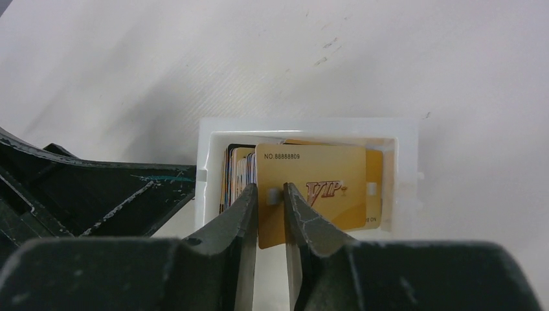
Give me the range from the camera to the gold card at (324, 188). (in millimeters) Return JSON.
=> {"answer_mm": 154}
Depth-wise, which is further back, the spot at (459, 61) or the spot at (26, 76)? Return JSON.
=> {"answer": "spot at (26, 76)"}
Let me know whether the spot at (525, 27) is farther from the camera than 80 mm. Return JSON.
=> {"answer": true}
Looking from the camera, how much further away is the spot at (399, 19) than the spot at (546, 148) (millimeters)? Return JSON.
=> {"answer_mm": 29}
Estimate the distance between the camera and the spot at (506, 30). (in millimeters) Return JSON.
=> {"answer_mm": 185}
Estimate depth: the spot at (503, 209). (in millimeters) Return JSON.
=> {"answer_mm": 182}
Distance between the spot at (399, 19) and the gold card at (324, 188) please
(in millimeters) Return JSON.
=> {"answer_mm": 145}
